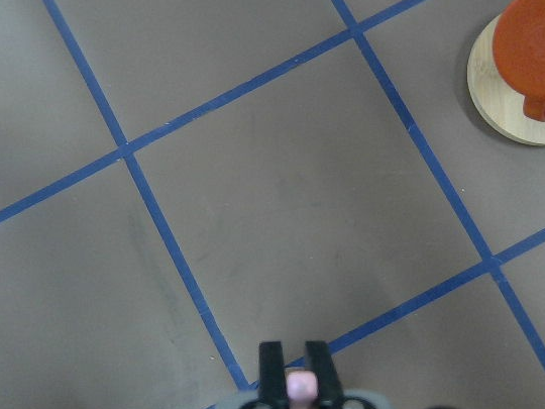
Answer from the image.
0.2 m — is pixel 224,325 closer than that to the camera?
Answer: No
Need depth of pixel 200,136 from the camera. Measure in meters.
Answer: 0.42 m
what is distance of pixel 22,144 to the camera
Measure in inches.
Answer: 17 in
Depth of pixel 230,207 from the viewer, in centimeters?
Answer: 42 cm
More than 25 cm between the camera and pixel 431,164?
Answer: Yes
